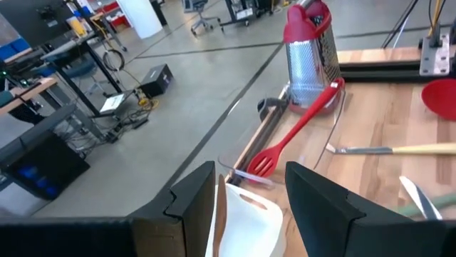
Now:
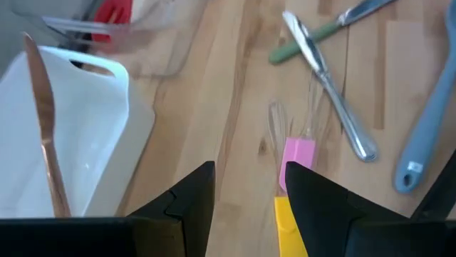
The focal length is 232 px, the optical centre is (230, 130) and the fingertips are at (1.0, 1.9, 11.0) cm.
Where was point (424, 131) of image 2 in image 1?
out of view
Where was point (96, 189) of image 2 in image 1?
out of view
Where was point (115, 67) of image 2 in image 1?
[269, 204]
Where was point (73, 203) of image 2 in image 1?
out of view
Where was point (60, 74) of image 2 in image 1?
[231, 201]
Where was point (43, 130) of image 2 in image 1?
[215, 236]
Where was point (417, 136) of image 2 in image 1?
out of view
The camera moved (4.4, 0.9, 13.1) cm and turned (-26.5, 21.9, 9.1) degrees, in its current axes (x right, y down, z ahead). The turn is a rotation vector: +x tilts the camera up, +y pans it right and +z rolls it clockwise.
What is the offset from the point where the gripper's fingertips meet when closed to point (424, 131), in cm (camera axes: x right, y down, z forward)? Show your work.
In image 1: out of view, so can't triangulate
Depth by eye ≈ 23.6 cm
Right of the camera ≈ 20.1 cm
Down from the camera ≈ 0.1 cm
Offset = (right, down, depth) - fingertips = (20.1, 0.1, 23.6) - (1.0, 1.9, 11.0) = (19.1, -1.8, 12.6) cm
Between the fingers? no
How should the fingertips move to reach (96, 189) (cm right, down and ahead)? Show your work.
In image 1: out of view, so can't triangulate
Depth by eye ≈ 20.7 cm
Right of the camera = (x - centre x) × depth / focal length = (96 - 230) × 20.7 / 232 = -12.0 cm
Down from the camera = (y - centre y) × depth / focal length = (189 - 130) × 20.7 / 232 = 5.3 cm
Offset = (right, down, depth) - fingertips = (-12.0, 5.3, 20.7) - (1.0, 1.9, 11.0) = (-13.0, 3.4, 9.7) cm
Between the fingers? no
